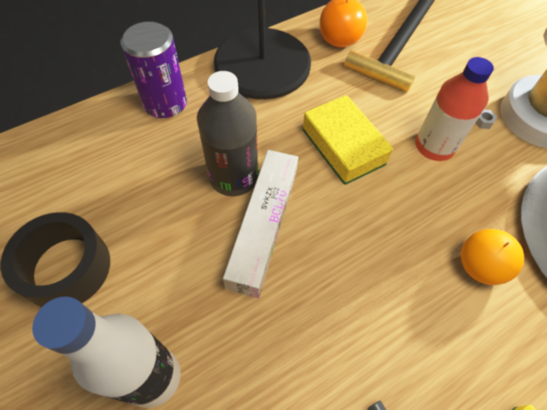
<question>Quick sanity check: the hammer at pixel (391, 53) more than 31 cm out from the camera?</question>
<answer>Yes</answer>
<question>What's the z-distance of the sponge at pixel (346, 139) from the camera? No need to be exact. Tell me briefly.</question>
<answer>From the viewpoint of this photo, the sponge at pixel (346, 139) is 56 cm away.</answer>
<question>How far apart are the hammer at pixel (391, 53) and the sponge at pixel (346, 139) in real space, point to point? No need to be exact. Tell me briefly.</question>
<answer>From the hammer at pixel (391, 53) to the sponge at pixel (346, 139) it is 21 cm.</answer>
